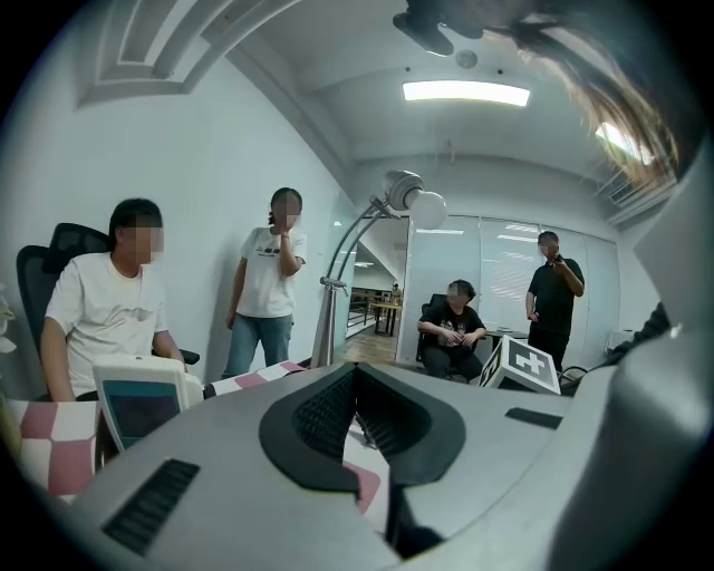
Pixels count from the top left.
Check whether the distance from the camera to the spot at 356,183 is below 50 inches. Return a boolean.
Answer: false
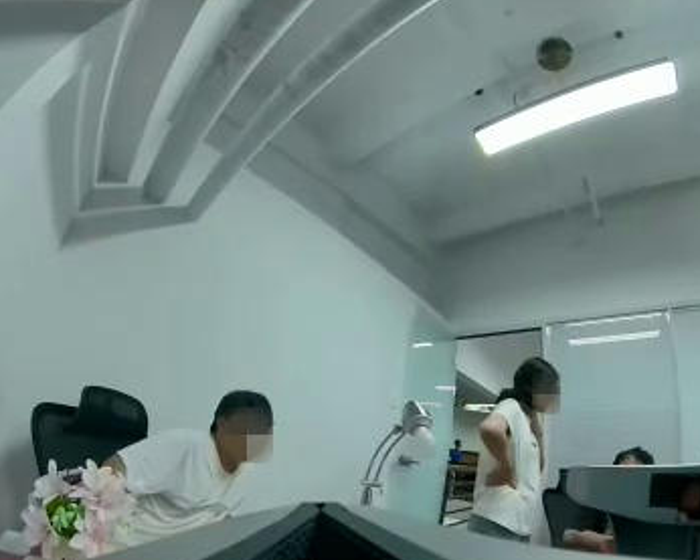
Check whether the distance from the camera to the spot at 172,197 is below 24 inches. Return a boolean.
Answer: false
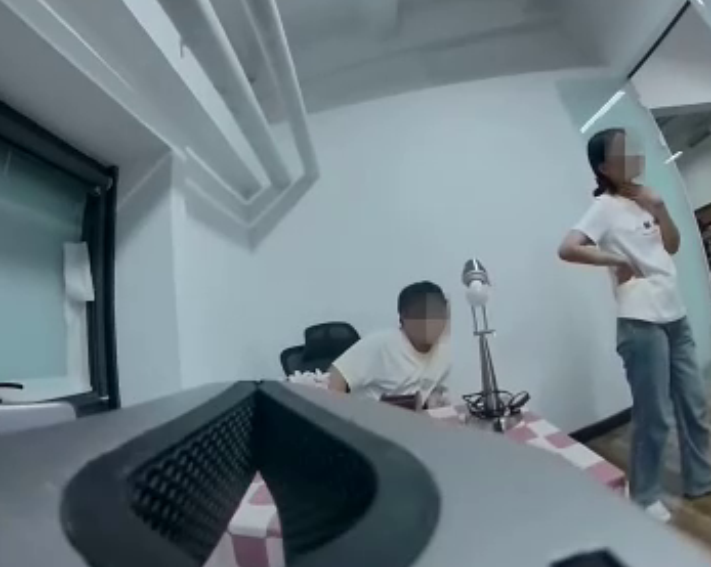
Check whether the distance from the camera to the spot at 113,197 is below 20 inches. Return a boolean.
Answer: false
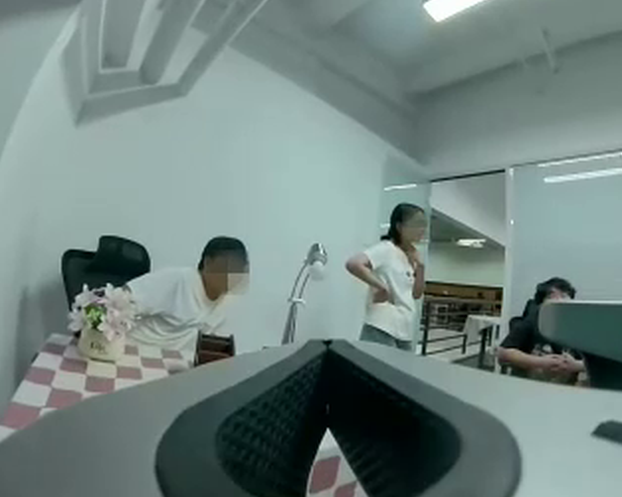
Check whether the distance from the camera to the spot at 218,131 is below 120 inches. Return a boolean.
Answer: true
